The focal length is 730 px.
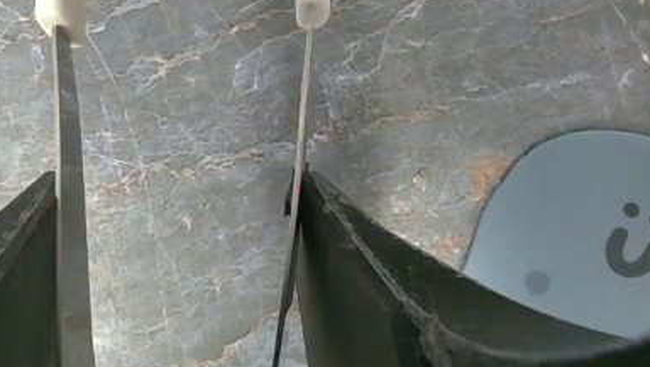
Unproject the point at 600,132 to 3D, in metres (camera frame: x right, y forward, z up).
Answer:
(0.078, 0.229, 0.016)

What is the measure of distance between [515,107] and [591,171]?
0.028m

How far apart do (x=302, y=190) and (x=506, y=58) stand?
4.32 inches

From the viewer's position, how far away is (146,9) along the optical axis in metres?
0.226

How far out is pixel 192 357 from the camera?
234 mm

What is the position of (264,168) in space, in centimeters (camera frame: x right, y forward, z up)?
(-1.9, 23.0, 0.5)

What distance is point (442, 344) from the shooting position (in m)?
0.069

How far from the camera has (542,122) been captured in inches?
9.04

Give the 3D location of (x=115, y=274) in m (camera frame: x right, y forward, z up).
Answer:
(-0.067, 0.232, -0.030)

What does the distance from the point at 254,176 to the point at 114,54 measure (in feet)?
0.197

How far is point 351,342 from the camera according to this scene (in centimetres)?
9.9

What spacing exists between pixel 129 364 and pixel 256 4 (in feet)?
0.400

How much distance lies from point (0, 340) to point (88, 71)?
158 millimetres

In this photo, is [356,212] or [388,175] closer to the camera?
[356,212]

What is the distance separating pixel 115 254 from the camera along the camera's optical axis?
0.231 metres

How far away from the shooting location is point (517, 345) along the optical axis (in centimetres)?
7.1

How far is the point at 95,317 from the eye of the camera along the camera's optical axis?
0.233 m

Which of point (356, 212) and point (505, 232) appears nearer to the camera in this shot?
point (356, 212)

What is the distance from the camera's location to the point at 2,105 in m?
0.228

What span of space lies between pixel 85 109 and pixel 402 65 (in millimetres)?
101
